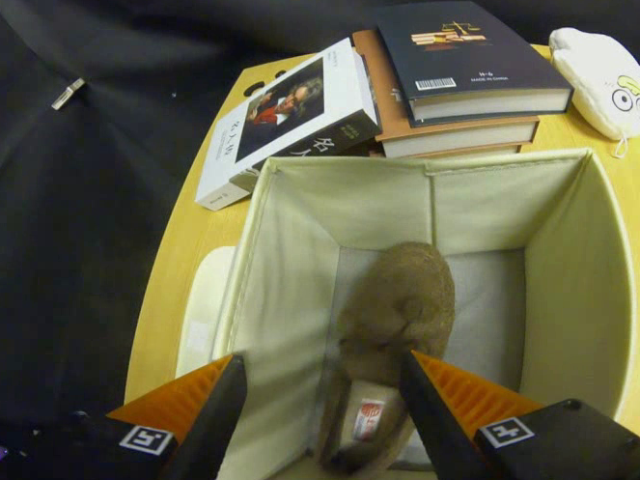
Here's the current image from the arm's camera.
I'd like the distance from the camera to the cream fabric storage box seen at x=576, y=262. (Unit: cm) Tell me briefly.
Its depth is about 14.5 cm.
I'd like the distance from the camera to point x=209, y=235. (Unit: cm) Tell me briefly.
Its depth is about 43.4 cm.
I'd like the distance from the camera to point x=136, y=271. (Unit: cm) Tell me briefly.
Its depth is about 70.9 cm.
I'd like the distance from the camera to point x=106, y=142. (Unit: cm) Tell me briefly.
Its depth is about 64.0 cm.
I'd like the distance from the camera to point x=132, y=242. (Unit: cm) Tell me briefly.
Its depth is about 70.6 cm.
I'd like the distance from the camera to point x=278, y=50. (Unit: cm) Tell me briefly.
Its depth is about 56.0 cm.
Depth of point x=400, y=60 from the viewer, in cm? Tell me briefly.
The depth is 26.8 cm.
camera to point x=216, y=228 distance pls
(Unit: cm) Tell me briefly.
Looks like 43.2 cm.
